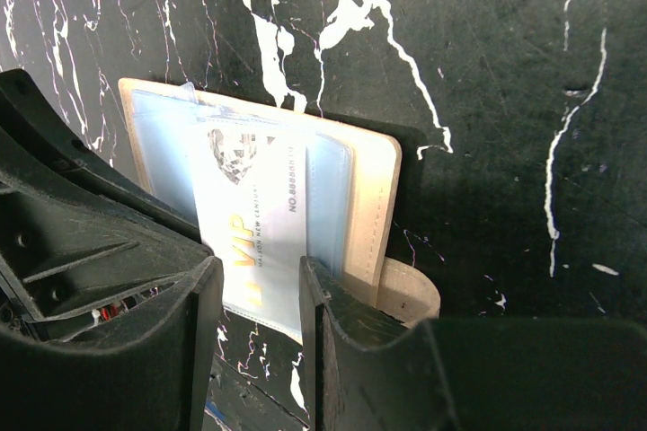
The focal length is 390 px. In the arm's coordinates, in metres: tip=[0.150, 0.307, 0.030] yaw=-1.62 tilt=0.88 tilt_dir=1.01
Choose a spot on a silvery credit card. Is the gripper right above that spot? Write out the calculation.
Silvery credit card: pixel (248, 166)
Where the gripper would land: (278, 254)
Offset right in the image ≈ -0.013 m
Offset up in the image ≈ 0.034 m
Image right, in the arm's axes = (cos(yaw), sin(yaw)) = (cos(-1.62), sin(-1.62)) = (-0.049, -0.999)
Image up, in the arm's axes = (-sin(yaw), cos(yaw)) = (0.999, -0.049)
Move = offset right · image right + offset up · image up = -0.013 · (-0.049, -0.999) + 0.034 · (0.999, -0.049) = (0.035, 0.011) m
Goal = tip + move = (0.150, 0.307) + (0.035, 0.011) = (0.185, 0.318) m
Distance to move = √(0.035² + 0.011²) = 0.037 m
Lined up (within 0.02 m)? 0.037 ≥ 0.02, so no
